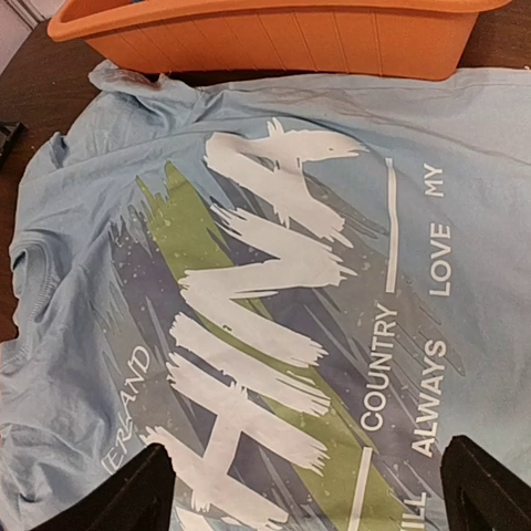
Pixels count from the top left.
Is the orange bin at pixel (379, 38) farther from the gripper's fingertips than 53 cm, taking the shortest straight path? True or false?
false
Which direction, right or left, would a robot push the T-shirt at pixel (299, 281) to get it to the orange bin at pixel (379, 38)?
right
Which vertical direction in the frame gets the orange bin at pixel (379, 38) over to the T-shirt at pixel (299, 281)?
down
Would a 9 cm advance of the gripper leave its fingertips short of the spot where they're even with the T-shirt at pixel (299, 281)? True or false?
true
